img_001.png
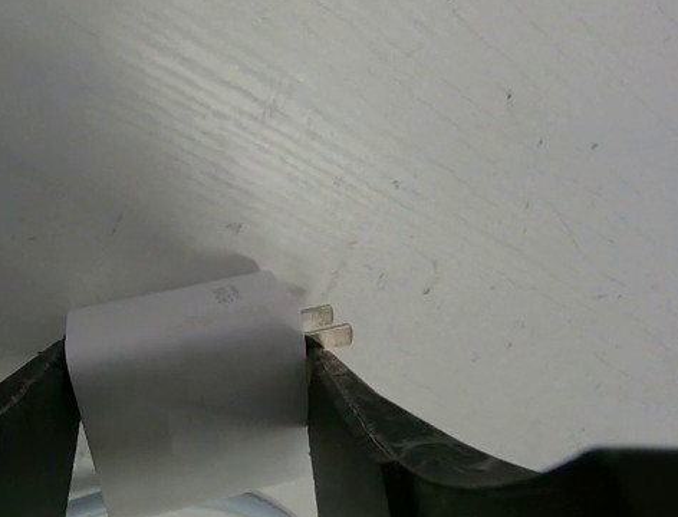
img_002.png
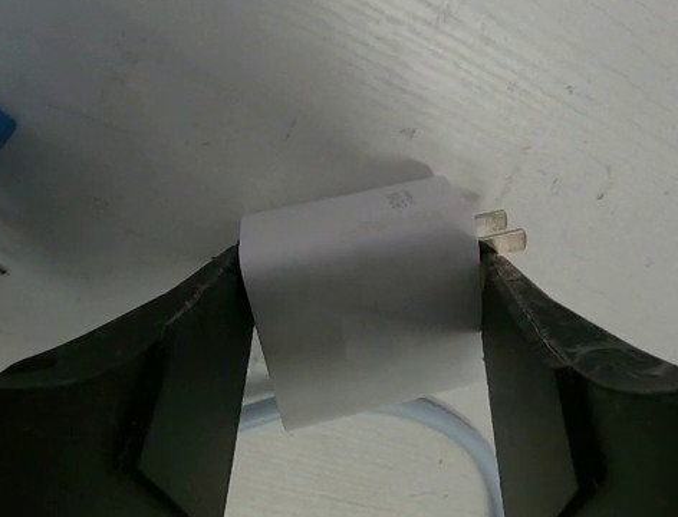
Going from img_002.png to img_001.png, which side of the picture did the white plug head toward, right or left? left
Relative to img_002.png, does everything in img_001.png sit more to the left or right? left
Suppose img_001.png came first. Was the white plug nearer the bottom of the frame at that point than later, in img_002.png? yes
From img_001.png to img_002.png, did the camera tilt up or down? down
